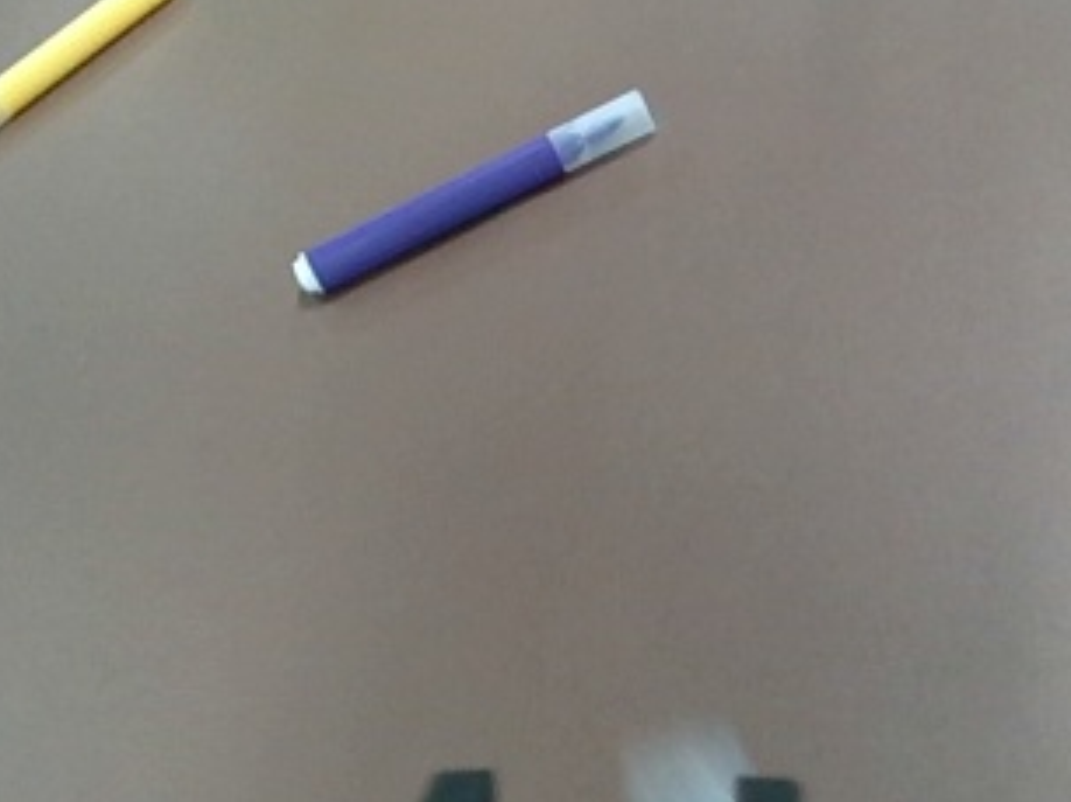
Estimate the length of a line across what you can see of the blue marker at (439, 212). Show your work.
Actual span ≈ 13.1 cm
Edge pixels: (298, 283), (645, 109)
Apparent span = √((645 − 298)² + (283 − 109)²) = 388 px
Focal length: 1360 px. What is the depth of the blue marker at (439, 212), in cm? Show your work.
Depth = focal length × actual span ÷ apparent span = 1360 × 13.1 ÷ 388 = 45.9 cm
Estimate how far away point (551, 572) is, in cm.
36.6
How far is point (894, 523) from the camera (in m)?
0.350
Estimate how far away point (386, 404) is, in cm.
41.9
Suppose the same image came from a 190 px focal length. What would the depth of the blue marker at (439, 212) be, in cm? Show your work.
Depth = focal length × actual span ÷ apparent span = 190 × 13.1 ÷ 388 = 6.4 cm
